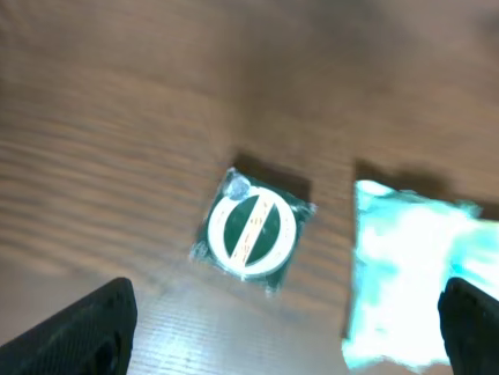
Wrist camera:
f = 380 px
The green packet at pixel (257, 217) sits two hundred forty-two millimetres from the camera.
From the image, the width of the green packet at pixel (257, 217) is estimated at sixty-one millimetres.
